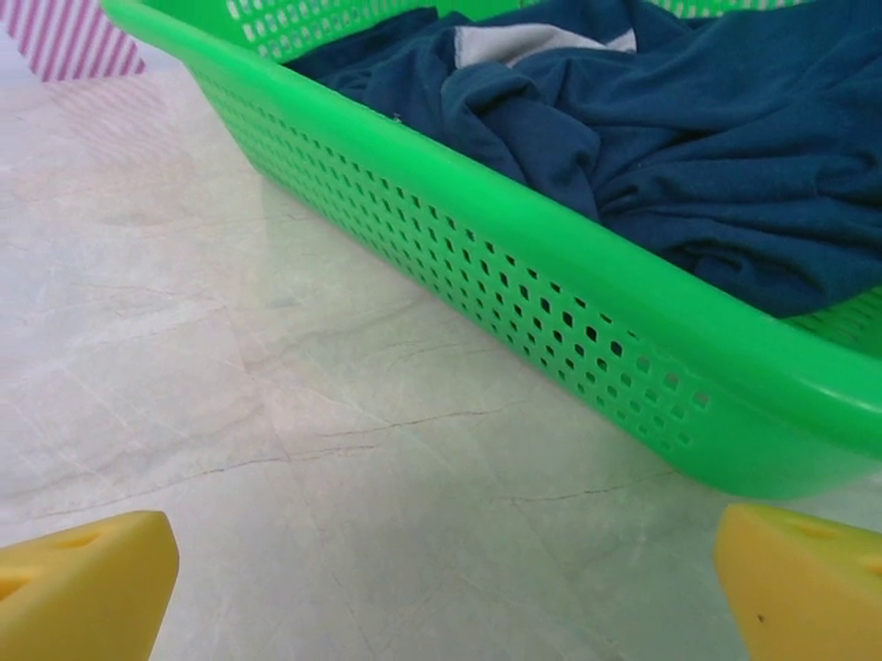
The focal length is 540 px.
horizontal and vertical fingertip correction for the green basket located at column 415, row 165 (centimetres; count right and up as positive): [-1, 5]
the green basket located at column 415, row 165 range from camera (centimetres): 12
